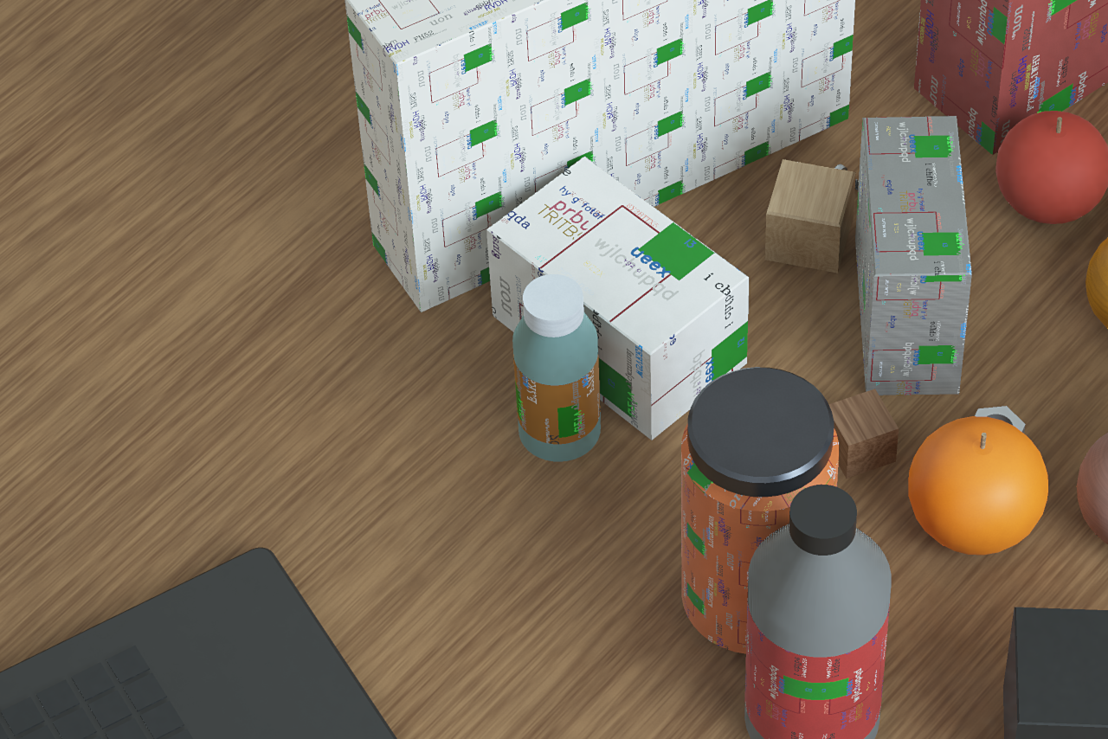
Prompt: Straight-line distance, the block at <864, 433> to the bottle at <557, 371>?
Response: 0.16 m.

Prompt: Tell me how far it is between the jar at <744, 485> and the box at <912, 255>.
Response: 0.20 m.

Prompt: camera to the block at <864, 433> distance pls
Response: 1.66 m.

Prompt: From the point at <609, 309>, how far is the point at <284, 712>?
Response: 0.26 m.

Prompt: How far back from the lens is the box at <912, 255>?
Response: 1.64 m.

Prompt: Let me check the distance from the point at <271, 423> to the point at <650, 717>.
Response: 0.27 m.

